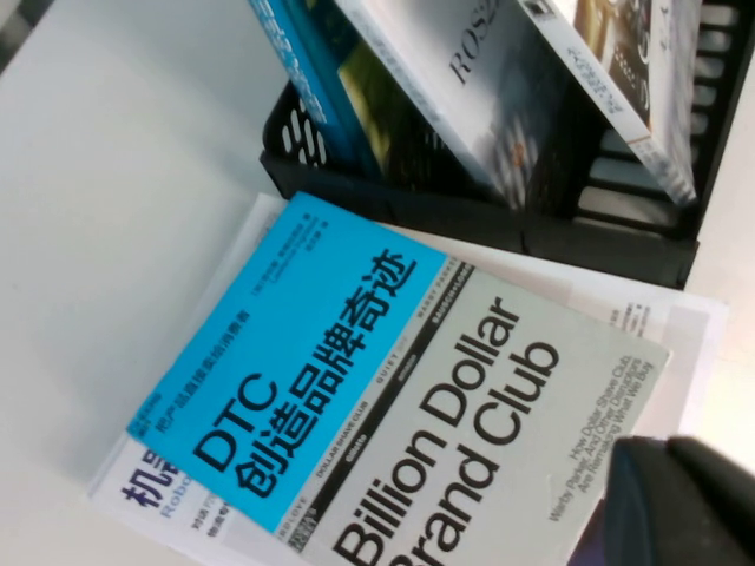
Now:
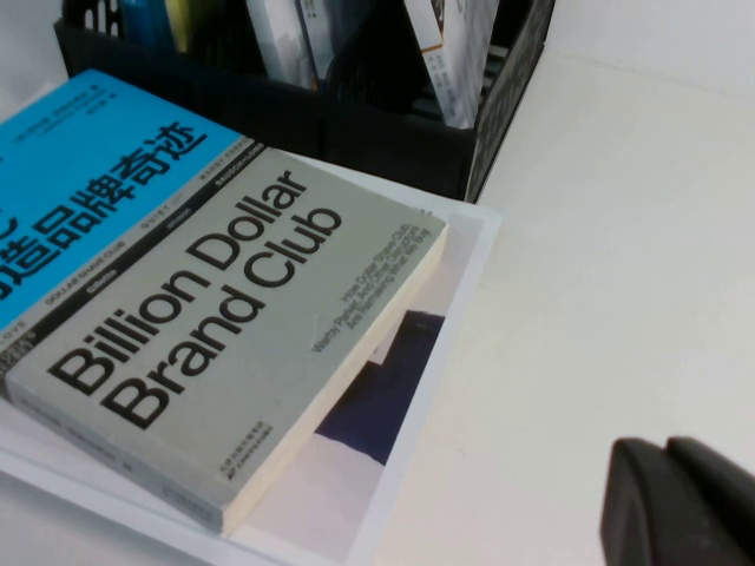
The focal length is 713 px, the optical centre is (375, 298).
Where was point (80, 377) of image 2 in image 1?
[359, 555]
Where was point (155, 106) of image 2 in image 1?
[363, 232]
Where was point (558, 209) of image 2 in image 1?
out of view
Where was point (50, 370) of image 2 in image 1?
[334, 548]
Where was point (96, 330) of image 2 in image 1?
[361, 503]
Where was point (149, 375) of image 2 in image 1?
[412, 551]
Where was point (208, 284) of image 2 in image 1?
[444, 445]
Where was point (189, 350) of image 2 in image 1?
[441, 523]
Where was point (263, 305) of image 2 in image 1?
[497, 467]
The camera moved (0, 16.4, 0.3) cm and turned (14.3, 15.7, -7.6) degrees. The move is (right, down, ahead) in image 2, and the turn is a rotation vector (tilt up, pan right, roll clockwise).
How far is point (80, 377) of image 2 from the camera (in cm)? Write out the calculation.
Same point in image 1: (359, 555)
Lens distortion: small
Corrected for the turn = (359, 555) rotated by (-14.3, -15.7, 7.6) degrees = (84, 784)
Shift in y = 784 - 377 = 407 px
Pixels from centre = 784 - 298 = 486 px
Depth = (focal length * move down - pixels from centre * move ahead) / shift = (713 * 16.4 - 486 * 0.3) / 407 = (11693.2 - 145.8) / 407 = 11547.4 / 407 = 28.4 cm
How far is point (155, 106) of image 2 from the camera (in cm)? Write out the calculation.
Same point in image 1: (363, 232)
Lens distortion: small
Corrected for the turn = (363, 232) rotated by (-14.3, -15.7, 7.6) degrees = (157, 398)
Shift in y = 398 - 106 = 292 px
Pixels from centre = 398 - 298 = 100 px
Depth = (focal length * move down - pixels from centre * move ahead) / shift = (713 * 16.4 - 100 * 0.3) / 292 = (11693.2 - 30) / 292 = 11663.2 / 292 = 39.9 cm
